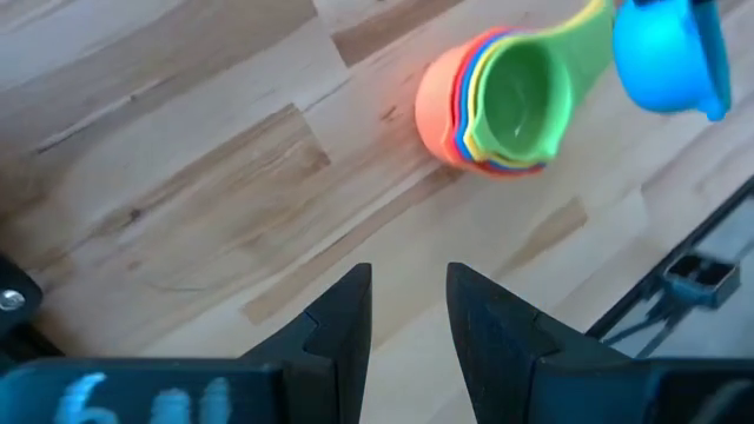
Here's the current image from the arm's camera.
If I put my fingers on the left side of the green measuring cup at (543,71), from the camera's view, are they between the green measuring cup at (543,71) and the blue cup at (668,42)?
no

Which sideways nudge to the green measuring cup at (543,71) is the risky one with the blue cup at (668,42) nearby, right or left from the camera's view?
right

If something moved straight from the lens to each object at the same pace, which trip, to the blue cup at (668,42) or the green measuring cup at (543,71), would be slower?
the green measuring cup

